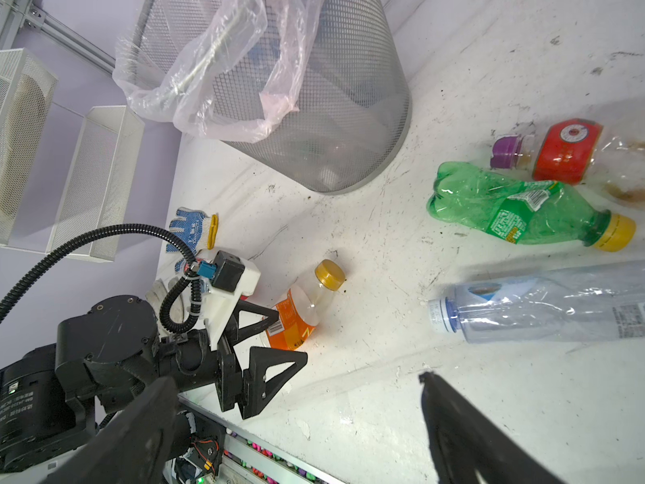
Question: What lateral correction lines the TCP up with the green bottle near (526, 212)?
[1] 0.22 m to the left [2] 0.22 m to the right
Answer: [2] 0.22 m to the right

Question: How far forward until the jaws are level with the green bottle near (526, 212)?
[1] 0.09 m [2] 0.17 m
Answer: [2] 0.17 m

